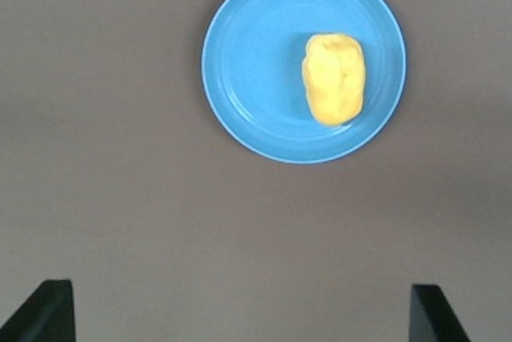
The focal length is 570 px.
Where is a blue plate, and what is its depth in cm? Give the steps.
Position in the image: (262, 27)
Opposite edges: (201, 64), (404, 64)
Span in the image = 404 - 201 = 203 px
Actual span ≈ 19.8 cm
Depth = focal length * actual span / span in the image = 570 * 19.8 / 203 = 55.6 cm
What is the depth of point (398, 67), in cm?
55.9
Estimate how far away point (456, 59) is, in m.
0.574
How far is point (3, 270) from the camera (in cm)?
64.1
